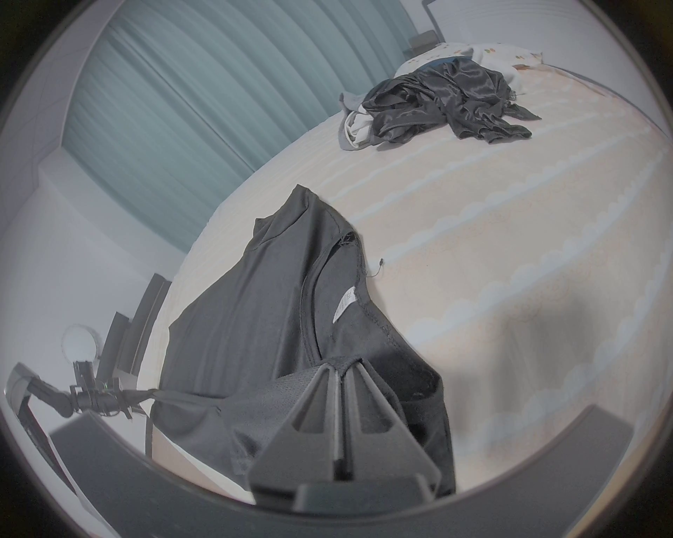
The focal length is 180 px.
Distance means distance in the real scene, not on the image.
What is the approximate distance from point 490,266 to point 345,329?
127mm

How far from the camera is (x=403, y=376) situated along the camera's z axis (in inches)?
4.04

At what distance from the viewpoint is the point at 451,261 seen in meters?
0.133

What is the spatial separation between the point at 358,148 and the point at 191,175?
181.5cm

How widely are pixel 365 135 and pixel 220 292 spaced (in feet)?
1.431

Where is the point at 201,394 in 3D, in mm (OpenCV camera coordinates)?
(-194, 180, 189)

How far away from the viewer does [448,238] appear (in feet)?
0.475

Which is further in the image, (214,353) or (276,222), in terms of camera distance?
(276,222)

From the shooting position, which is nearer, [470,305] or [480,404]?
[480,404]

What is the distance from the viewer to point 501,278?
104 millimetres

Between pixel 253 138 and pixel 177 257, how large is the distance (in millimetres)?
1892

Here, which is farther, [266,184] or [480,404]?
[266,184]

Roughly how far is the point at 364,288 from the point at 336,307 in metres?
0.034

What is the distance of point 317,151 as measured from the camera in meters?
0.528

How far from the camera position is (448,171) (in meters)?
0.185

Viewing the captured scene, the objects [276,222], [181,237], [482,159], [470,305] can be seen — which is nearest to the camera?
[470,305]

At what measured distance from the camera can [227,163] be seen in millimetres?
1300

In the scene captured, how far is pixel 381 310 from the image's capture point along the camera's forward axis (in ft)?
0.479

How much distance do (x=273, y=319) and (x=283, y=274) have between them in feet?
0.210

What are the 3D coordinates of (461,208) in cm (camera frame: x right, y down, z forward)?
(12.3, -5.9, 15.1)

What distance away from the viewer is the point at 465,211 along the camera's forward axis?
0.483 feet

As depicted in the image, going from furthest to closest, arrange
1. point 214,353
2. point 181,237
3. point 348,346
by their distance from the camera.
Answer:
point 181,237
point 214,353
point 348,346

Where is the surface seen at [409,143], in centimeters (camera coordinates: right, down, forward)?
(12.8, -22.0, 26.5)
